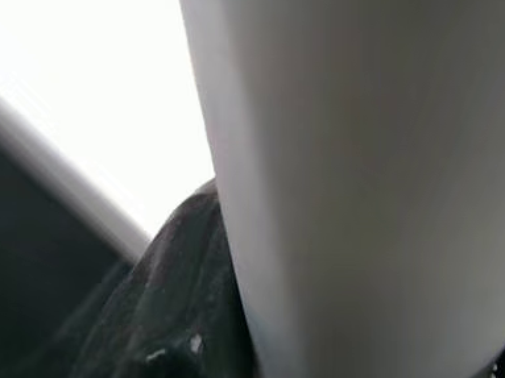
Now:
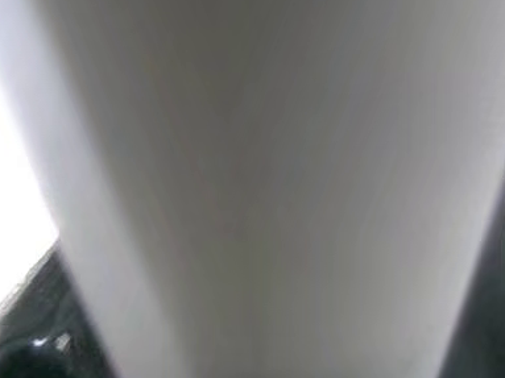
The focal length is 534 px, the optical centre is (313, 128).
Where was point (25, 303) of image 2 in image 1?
on the gripper
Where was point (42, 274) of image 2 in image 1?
on the gripper
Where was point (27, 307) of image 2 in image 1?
on the gripper
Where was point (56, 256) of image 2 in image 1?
on the gripper
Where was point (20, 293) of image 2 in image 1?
on the gripper
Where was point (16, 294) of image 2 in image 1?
on the gripper
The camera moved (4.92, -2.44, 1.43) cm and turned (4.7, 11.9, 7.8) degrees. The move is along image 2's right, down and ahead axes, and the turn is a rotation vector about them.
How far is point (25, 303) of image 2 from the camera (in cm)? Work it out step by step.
Same point in image 1: it moves with the camera, so can't triangulate
Depth by eye ~ 6.5 cm
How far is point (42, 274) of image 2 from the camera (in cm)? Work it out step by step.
Same point in image 1: it moves with the camera, so can't triangulate
Depth by eye ~ 6.9 cm
